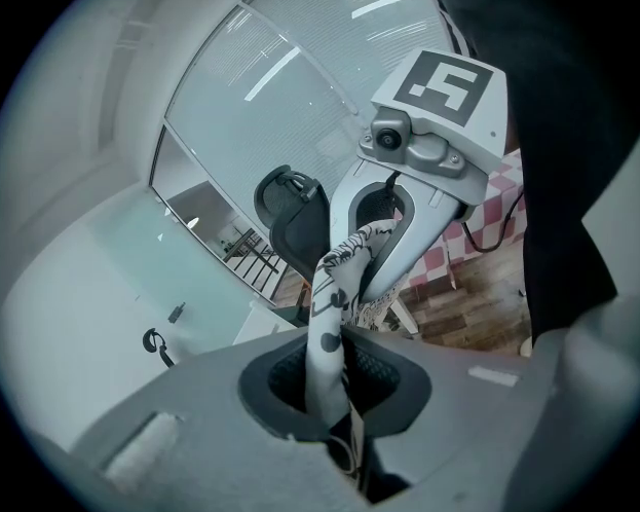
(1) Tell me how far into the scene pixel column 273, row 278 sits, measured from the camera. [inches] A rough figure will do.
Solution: Roughly 110 in
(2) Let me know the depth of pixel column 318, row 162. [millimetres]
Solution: Roughly 869 mm
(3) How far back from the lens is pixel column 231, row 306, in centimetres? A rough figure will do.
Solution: Roughly 171 cm
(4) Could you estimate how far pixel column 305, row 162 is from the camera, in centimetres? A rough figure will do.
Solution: Roughly 88 cm
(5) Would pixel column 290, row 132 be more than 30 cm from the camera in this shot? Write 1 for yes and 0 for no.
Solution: 1
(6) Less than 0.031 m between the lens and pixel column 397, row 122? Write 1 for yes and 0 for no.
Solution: 0
